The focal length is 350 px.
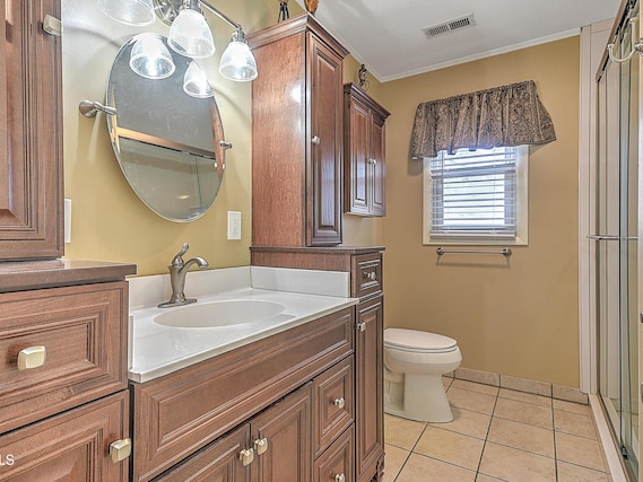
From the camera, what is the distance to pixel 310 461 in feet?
3.64

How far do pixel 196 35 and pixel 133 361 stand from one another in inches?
41.4

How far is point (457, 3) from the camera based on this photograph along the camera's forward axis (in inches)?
83.1

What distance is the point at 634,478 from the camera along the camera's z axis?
148cm

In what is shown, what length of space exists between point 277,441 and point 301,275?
2.29ft

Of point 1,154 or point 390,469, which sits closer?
point 1,154

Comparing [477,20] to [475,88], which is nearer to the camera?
[477,20]

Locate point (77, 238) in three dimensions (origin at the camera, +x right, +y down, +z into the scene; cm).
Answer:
(-73, -1, 105)

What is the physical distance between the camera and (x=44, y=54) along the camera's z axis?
26.9 inches

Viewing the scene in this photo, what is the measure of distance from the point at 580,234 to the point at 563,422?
120 centimetres

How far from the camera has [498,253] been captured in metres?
2.62

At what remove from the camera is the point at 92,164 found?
1103 millimetres

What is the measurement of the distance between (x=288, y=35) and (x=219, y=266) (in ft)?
3.59

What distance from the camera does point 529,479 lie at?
167 cm

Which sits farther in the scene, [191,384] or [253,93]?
[253,93]

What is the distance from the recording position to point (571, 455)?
73.0 inches

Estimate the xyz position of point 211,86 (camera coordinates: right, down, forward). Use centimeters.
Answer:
(-47, -67, 152)

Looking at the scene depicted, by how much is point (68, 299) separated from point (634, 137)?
1925mm

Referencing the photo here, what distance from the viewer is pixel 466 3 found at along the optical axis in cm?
212

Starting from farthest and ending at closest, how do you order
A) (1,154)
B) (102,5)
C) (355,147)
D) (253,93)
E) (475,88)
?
(475,88) > (355,147) > (253,93) > (102,5) > (1,154)

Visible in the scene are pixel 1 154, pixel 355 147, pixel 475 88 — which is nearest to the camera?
pixel 1 154

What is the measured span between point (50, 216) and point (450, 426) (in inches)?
88.8

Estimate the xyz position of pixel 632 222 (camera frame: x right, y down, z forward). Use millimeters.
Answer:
(1262, -74, 1458)
